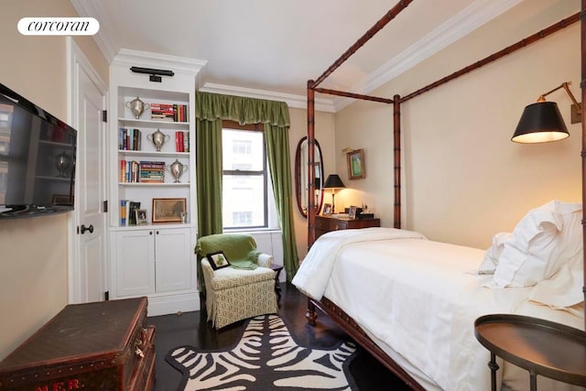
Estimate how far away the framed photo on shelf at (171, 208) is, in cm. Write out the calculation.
Edge pixels: (151, 210), (186, 210)
Real span ≈ 40.4 cm
Span in pixels = 186 - 151 = 35 px
Focal length ≈ 280 px
Distance = focal length × real span / span in pixels = 280 × 40.4 / 35 = 323.2 cm
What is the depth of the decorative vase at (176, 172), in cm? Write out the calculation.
Edge pixels: (183, 163), (173, 182)
Real span ≈ 23.9 cm
Span in pixels = √((183 - 173)² + (182 - 163)²) = 21 px
Distance = focal length × real span / span in pixels = 280 × 23.9 / 21 = 318.7 cm
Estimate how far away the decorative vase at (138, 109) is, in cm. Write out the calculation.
Edge pixels: (126, 101), (142, 116)
Real span ≈ 23.5 cm
Span in pixels = √((142 - 126)² + (116 - 101)²) = 22 px
Distance = focal length × real span / span in pixels = 280 × 23.5 / 22 = 299.1 cm
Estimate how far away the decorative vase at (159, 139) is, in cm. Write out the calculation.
Edge pixels: (148, 134), (160, 151)
Real span ≈ 23.3 cm
Span in pixels = √((160 - 148)² + (151 - 134)²) = 21 px
Distance = focal length × real span / span in pixels = 280 × 23.3 / 21 = 310.7 cm
